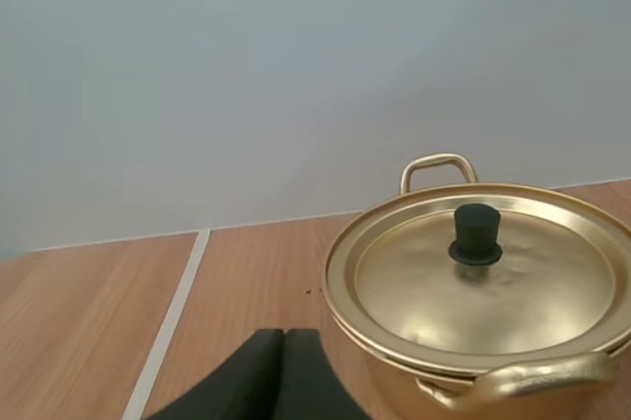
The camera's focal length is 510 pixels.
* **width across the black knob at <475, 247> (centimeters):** 2.1
